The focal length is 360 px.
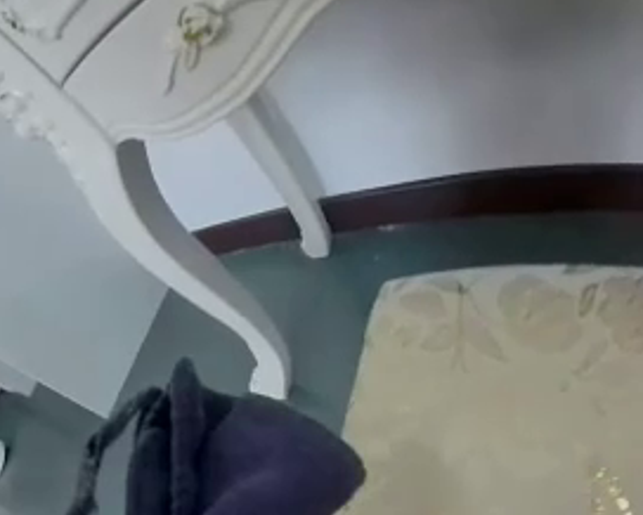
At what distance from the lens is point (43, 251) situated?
702mm

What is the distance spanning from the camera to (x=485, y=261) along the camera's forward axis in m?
0.746

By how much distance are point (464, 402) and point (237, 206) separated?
2.833 feet

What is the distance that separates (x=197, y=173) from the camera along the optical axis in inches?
34.92

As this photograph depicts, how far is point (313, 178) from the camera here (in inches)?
33.73

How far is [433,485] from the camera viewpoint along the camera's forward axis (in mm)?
129

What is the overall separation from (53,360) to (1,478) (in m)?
0.709

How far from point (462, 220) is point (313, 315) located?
380 millimetres

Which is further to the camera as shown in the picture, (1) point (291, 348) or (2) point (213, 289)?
(1) point (291, 348)

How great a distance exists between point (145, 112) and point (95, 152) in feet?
0.325

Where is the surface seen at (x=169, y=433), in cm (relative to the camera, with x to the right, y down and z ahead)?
(-4.0, 4.8, 8.4)

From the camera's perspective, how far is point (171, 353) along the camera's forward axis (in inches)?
33.73

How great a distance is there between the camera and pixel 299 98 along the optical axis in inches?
28.60

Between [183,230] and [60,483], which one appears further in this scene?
[60,483]

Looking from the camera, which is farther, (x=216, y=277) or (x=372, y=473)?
(x=216, y=277)

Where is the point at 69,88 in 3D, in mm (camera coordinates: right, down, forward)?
(-201, -167, 268)

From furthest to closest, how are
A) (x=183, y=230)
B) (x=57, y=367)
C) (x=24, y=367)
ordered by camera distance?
1. (x=57, y=367)
2. (x=24, y=367)
3. (x=183, y=230)

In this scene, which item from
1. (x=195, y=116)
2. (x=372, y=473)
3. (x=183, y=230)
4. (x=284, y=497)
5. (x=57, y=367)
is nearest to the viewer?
(x=284, y=497)

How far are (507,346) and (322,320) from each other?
2.077ft

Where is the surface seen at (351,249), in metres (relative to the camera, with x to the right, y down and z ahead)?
(0.068, -0.019, 0.891)

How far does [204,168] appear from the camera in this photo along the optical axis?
87.4 cm

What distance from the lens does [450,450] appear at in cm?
13.8
